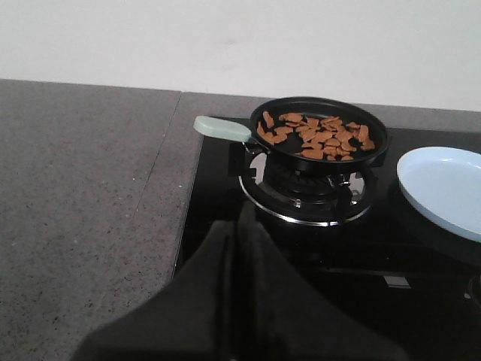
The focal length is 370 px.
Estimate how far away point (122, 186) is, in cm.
47.0
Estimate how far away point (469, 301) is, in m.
0.35
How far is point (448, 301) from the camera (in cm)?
35.3
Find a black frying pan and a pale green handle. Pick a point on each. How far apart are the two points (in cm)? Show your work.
Black frying pan: pixel (379, 150), depth ≈ 40.9 cm
Pale green handle: pixel (222, 128), depth ≈ 37.1 cm
Offset across the image ≈ 17.3 cm
Depth offset = 40.9 - 37.1 = 3.8 cm
Total distance = √(offset across the image² + depth offset²) = √(17.3² + 3.8²) = 17.7 cm
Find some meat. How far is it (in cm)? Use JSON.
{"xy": [319, 134], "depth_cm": 45.9}
